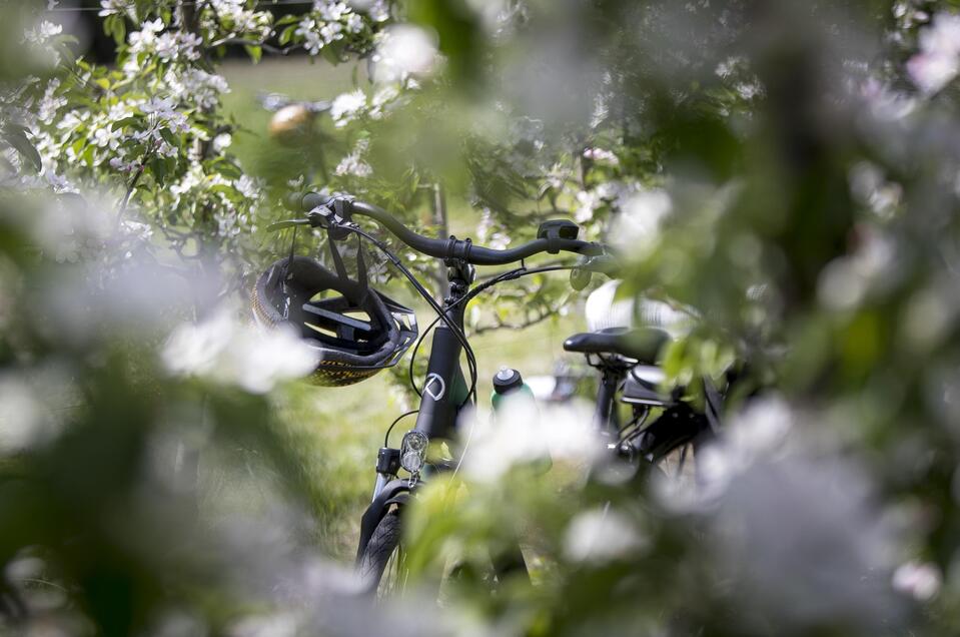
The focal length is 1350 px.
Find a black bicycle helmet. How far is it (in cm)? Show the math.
Pixel: (334, 320)
Edges: (260, 277), (400, 356)
Apparent size = √((400 - 260)² + (356 - 277)²) = 161 px
Actual size ≈ 28.9 cm
Distance = focal length · actual size / apparent size = 1350 · 28.9 / 161 = 242.3 cm
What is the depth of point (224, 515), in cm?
120.1
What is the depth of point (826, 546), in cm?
116.3
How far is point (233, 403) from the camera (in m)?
1.187
